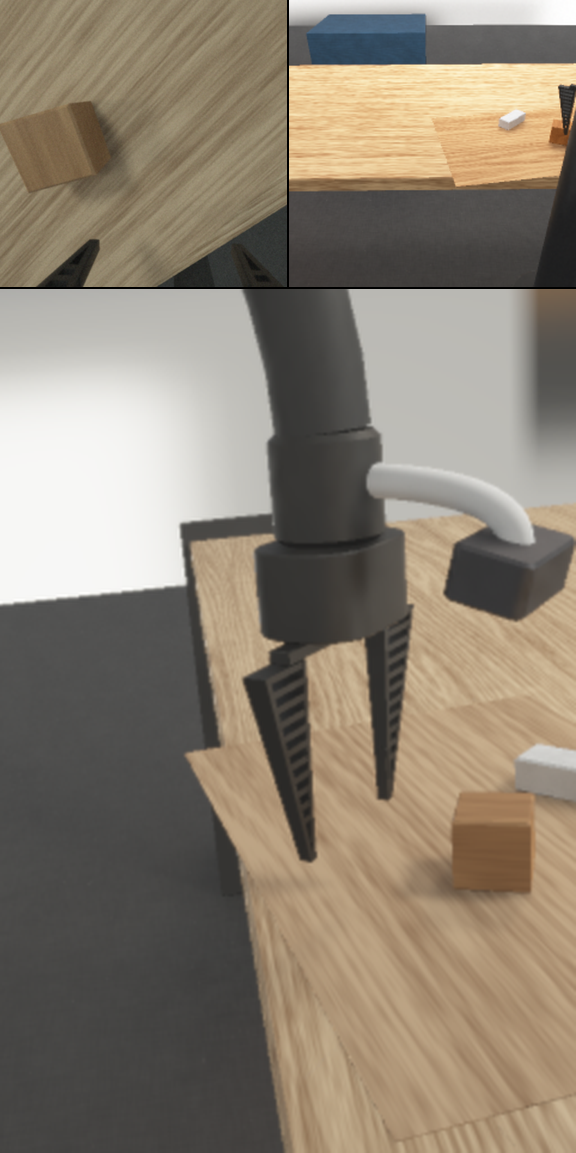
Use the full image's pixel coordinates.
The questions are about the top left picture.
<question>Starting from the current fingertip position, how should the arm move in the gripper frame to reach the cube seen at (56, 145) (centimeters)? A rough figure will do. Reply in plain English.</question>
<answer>Expressed in the hand's own frame, the displacement to the cube seen at (56, 145) is 5 cm left, 5 cm up and 1 cm forward.</answer>
